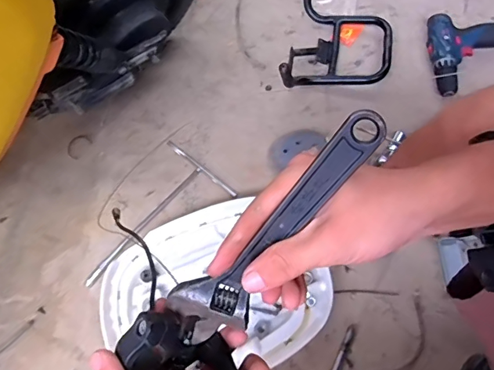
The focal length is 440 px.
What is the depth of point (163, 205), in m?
0.783
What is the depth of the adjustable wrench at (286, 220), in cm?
27.3
